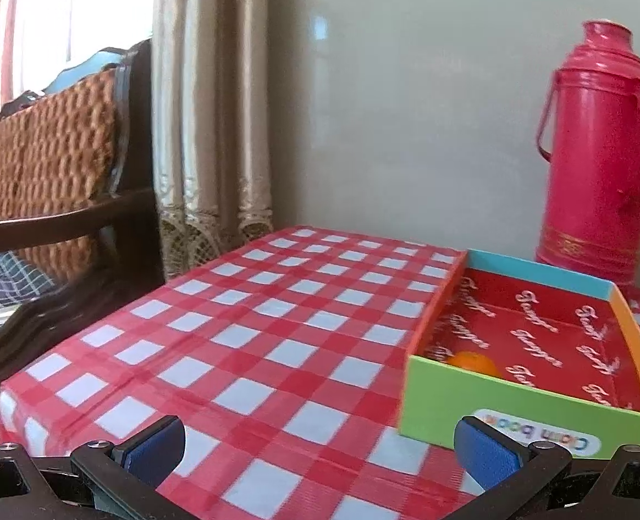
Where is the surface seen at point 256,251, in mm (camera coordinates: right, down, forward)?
(-87, -12, 563)

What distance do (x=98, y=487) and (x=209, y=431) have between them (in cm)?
17.2

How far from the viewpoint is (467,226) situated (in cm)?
61.8

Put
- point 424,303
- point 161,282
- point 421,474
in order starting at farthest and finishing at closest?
point 161,282
point 424,303
point 421,474

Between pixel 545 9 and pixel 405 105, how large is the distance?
0.943 ft

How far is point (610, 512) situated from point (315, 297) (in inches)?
14.74

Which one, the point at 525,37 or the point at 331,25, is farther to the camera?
the point at 331,25

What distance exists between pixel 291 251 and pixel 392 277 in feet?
0.510

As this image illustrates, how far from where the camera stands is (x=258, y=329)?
354mm

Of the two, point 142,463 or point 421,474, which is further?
point 421,474

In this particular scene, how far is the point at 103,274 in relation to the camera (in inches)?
28.26

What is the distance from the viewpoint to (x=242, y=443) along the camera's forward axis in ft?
0.724

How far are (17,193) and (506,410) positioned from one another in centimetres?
121.8

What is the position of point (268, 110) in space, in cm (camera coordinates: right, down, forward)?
(-9.5, -28.0, 72.6)

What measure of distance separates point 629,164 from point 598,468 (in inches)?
16.92

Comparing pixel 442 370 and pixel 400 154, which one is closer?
pixel 442 370

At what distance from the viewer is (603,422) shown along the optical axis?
16.3 centimetres

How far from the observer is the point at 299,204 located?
2.454 ft

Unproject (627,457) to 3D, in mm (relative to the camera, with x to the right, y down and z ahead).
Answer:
(75, 44, 70)

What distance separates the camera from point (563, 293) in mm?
368

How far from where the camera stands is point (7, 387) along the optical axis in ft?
0.825

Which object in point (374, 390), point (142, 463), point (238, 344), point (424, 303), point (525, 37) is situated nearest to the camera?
point (142, 463)

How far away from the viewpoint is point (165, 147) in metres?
0.645
